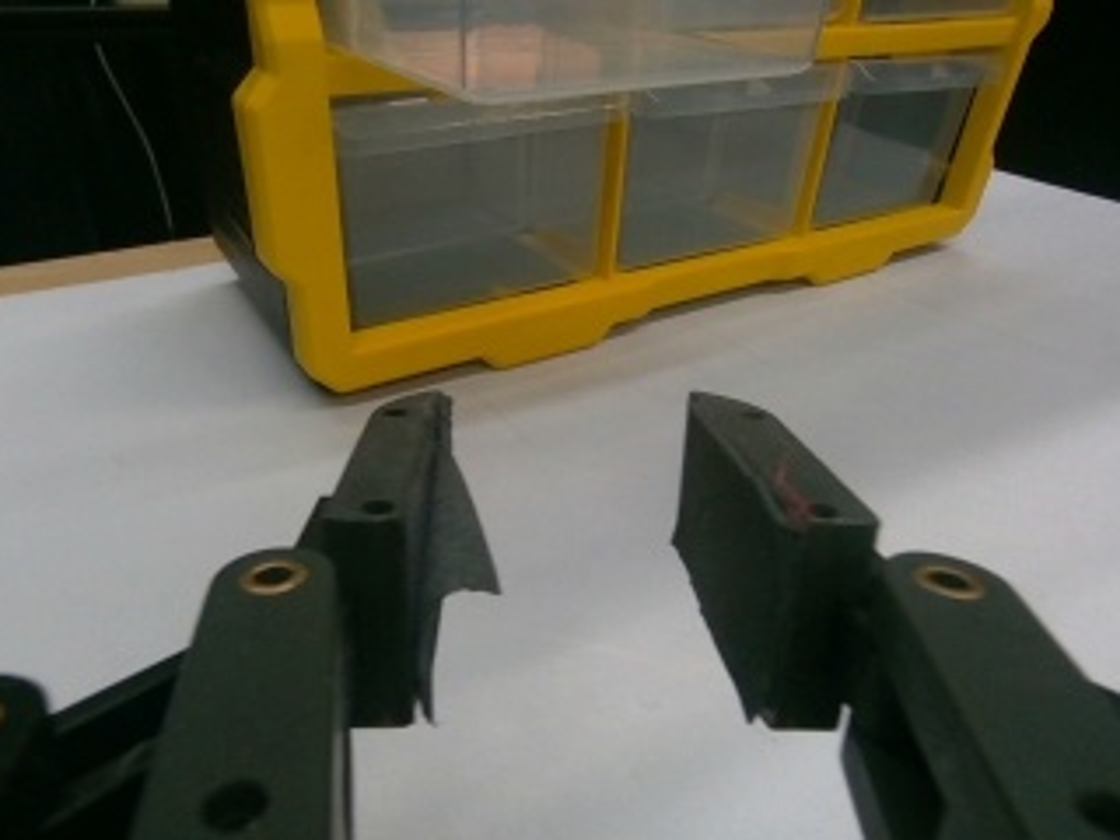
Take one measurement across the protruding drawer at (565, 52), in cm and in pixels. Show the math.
Actual span ≈ 13.3 cm
Edges: (344, 52), (813, 52)
Span in pixels = 813 - 344 = 469 px
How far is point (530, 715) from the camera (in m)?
0.175
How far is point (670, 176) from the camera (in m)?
0.328
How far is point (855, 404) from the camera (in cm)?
29.7
